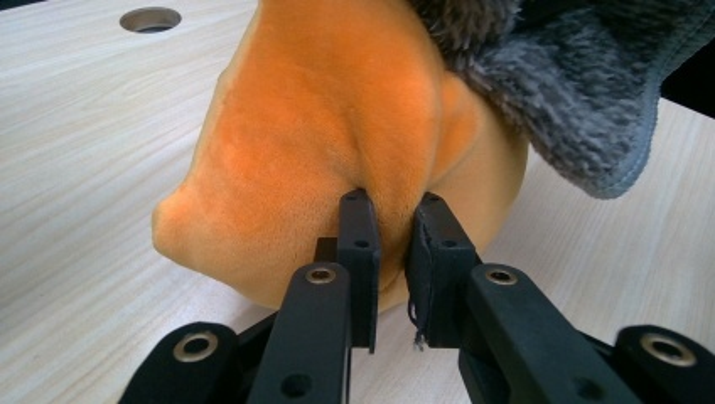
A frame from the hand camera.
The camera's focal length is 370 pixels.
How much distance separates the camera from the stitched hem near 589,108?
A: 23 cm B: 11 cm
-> B
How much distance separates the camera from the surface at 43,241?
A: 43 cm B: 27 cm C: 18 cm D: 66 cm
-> C
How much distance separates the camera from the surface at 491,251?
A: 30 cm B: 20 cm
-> B
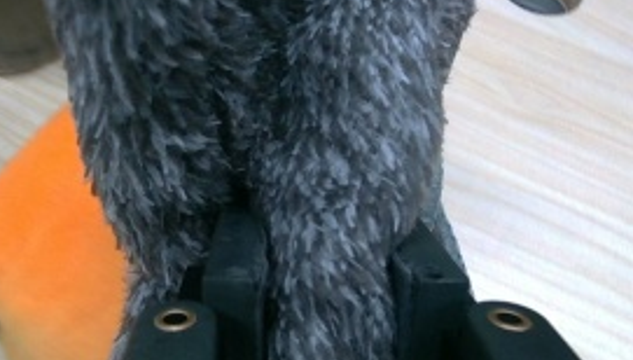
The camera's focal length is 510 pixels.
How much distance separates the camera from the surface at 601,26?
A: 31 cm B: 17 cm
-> A
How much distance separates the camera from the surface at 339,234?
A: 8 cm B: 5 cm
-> A
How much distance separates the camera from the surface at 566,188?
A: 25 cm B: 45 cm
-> A
